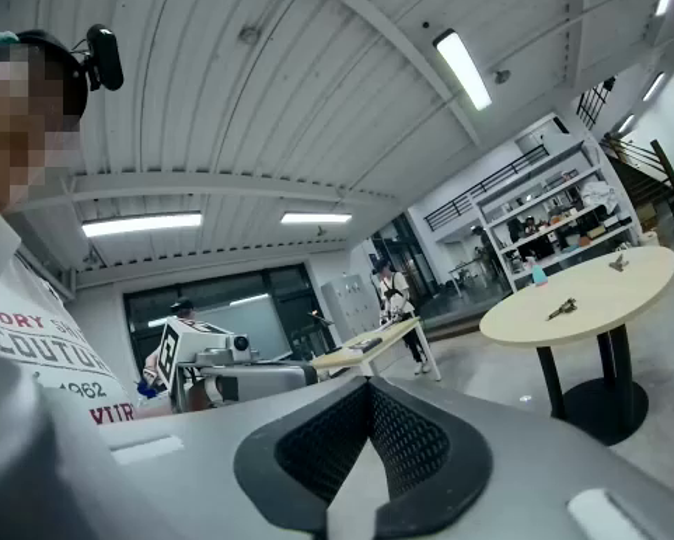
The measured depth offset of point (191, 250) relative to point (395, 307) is 0.59 m.
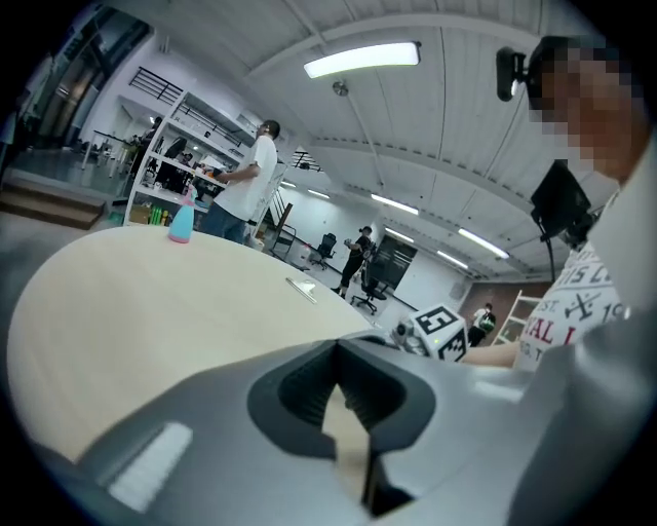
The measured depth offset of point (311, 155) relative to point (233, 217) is 2.00 m.
